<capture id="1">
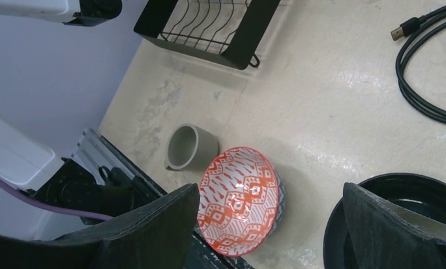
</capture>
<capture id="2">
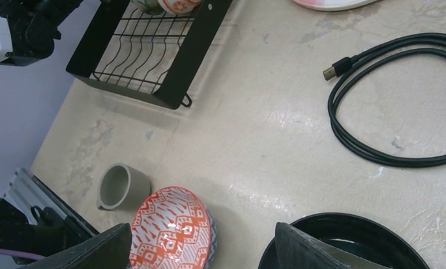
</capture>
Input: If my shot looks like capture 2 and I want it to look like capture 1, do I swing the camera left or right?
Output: Left.
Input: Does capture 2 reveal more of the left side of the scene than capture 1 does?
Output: No.
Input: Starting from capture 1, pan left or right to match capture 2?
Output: Right.
